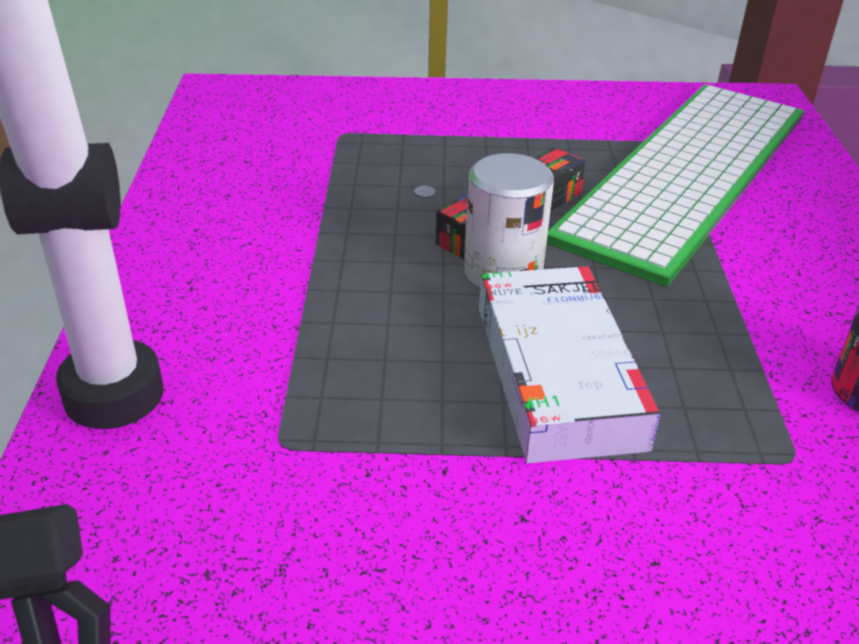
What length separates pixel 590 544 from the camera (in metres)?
0.647

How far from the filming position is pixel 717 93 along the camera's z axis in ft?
3.911

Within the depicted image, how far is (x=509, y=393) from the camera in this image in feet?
2.441

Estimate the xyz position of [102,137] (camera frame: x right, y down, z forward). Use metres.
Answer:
(-0.977, -0.551, 2.830)

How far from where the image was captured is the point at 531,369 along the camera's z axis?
0.725 metres

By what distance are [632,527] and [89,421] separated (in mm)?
408

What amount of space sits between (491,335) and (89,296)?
323 mm

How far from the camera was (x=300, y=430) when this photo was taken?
0.725m

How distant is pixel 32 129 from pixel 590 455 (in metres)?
0.441

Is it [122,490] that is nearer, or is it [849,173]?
[122,490]

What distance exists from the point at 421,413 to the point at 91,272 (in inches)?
10.48

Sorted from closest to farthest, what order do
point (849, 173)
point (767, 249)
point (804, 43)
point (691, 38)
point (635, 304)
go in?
point (635, 304) → point (767, 249) → point (849, 173) → point (804, 43) → point (691, 38)

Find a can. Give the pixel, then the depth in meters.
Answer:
[507, 215], 0.812 meters

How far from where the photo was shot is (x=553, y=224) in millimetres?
967

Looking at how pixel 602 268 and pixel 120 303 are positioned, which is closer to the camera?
pixel 120 303

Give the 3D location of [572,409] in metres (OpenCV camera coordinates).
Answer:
(0.104, 0.064, 0.691)

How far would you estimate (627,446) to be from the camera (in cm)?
70.7

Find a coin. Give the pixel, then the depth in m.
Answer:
(424,191), 1.008 m

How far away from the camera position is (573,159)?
99.1cm
